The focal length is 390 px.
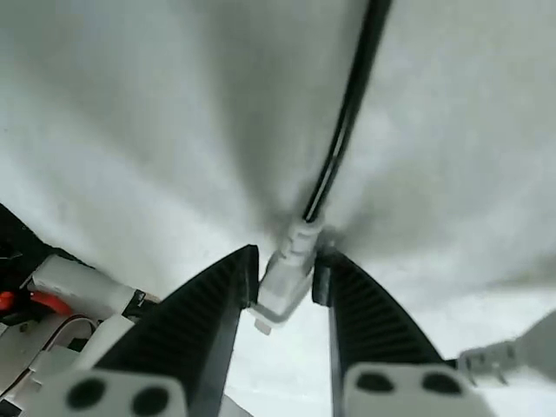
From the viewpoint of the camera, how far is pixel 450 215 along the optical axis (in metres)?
0.102

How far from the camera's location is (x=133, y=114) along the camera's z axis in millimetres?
121

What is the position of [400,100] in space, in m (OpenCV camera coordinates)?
(0.027, -0.022, 0.084)

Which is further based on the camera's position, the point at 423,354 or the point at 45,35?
the point at 45,35

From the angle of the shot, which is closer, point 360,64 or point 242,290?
point 360,64

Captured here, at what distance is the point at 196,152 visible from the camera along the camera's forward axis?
123 millimetres

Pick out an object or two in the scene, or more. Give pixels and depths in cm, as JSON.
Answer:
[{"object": "white moulded plug", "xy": [287, 274], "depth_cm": 12.8}]

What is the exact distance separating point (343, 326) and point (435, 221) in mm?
37

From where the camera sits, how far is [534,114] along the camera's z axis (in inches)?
2.99

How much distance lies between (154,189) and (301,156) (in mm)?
67

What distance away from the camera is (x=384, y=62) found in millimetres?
80

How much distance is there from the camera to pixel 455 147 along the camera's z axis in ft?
0.287

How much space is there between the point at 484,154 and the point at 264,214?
0.069m

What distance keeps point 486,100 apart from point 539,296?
6.6 centimetres

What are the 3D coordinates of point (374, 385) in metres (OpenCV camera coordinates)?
(0.019, 0.035, 0.076)

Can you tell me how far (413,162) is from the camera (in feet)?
0.310

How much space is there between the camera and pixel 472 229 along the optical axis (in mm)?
102

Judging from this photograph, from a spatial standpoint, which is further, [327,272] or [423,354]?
[327,272]
